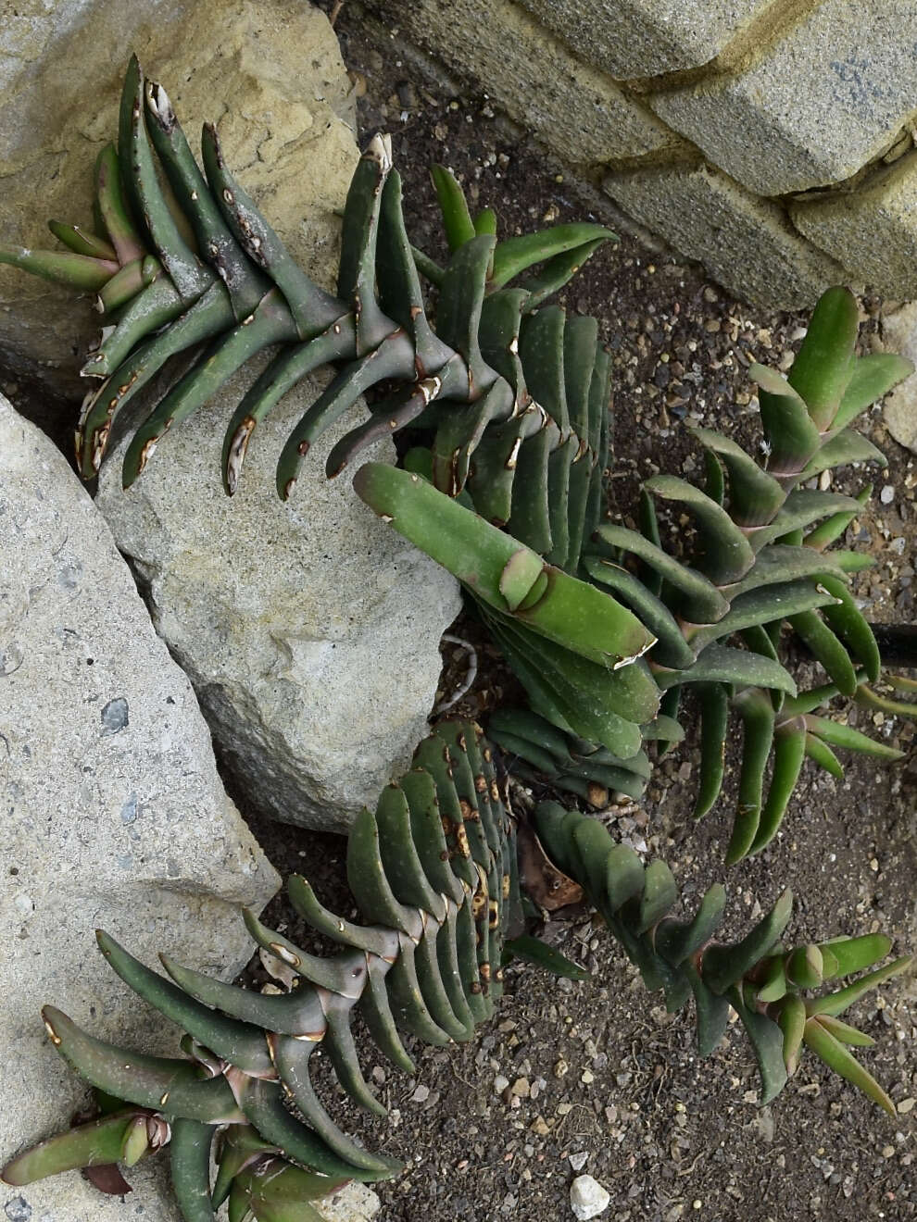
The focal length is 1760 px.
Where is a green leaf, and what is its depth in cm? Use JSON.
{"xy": [751, 768], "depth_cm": 126.1}
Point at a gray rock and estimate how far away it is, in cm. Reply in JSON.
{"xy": [285, 610], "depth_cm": 114.1}
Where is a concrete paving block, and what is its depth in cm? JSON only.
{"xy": [728, 233], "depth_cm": 137.3}
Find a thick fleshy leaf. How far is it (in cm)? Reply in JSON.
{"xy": [826, 355], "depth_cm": 112.1}
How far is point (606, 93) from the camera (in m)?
1.273
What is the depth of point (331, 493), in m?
1.146
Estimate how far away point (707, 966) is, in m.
1.076
